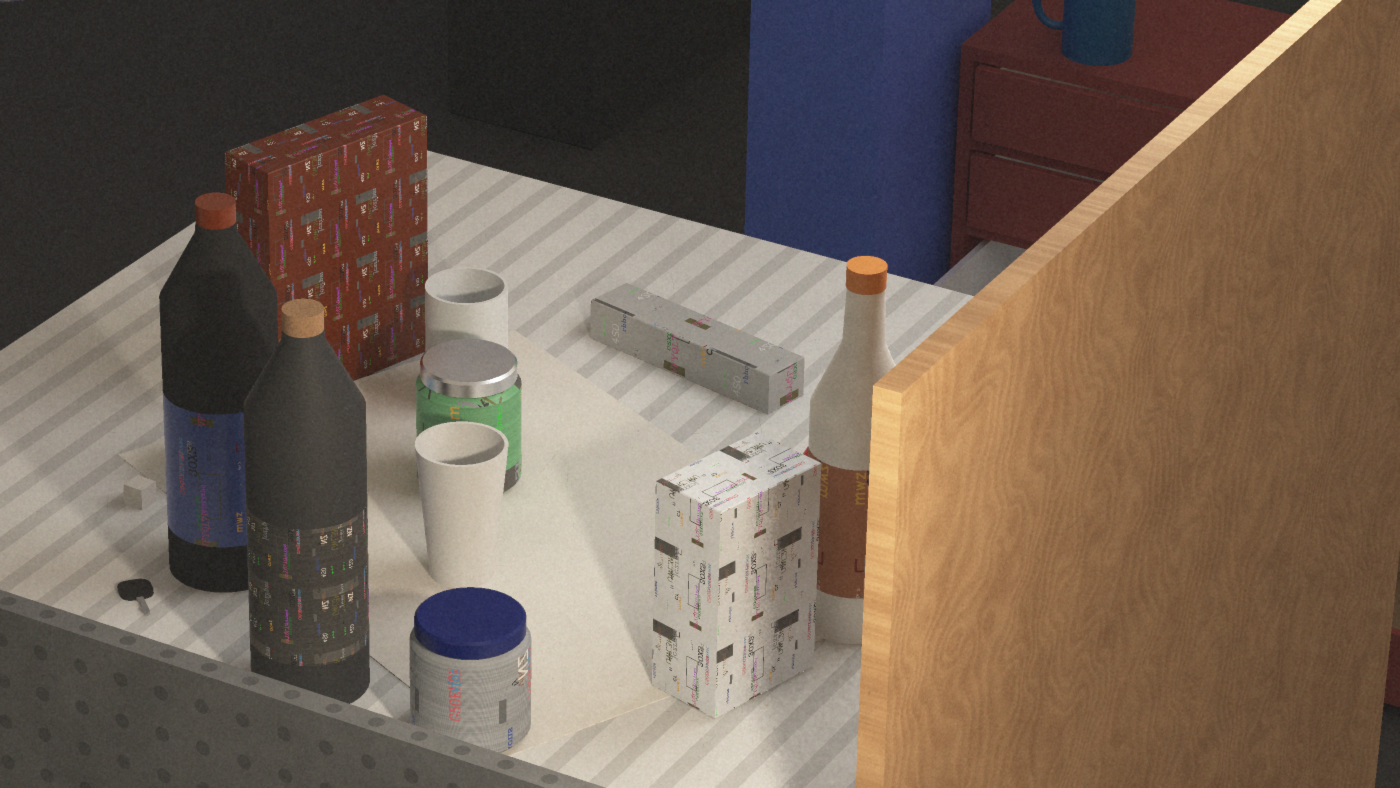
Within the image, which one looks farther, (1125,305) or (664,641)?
(664,641)

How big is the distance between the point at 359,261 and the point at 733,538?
592 mm

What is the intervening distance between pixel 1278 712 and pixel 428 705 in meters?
0.772

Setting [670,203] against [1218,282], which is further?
[670,203]

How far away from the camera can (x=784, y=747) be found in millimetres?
3436

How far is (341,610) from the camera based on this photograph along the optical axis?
11.261 ft

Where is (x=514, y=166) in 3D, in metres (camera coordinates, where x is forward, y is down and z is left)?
(6.181, -0.298, 0.243)

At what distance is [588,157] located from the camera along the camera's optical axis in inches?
244.48

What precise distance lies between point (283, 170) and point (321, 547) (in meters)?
0.472

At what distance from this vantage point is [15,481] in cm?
375.6

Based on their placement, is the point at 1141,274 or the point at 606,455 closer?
the point at 1141,274

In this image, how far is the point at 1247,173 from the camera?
3404mm

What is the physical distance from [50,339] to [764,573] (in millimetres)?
810

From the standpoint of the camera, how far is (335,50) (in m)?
6.492

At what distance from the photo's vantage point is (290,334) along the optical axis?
3.350 m

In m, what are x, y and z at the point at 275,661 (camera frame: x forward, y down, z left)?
(3.450, 0.195, 0.310)

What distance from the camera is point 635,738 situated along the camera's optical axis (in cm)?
344.2

